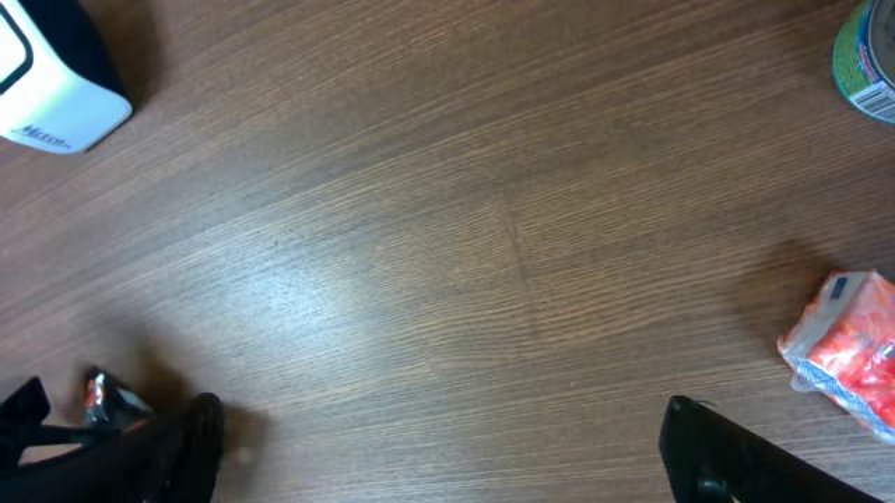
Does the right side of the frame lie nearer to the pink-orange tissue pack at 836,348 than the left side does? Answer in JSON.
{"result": "yes"}
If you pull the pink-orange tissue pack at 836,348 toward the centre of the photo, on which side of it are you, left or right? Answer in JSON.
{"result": "left"}
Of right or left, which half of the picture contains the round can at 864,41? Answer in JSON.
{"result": "right"}
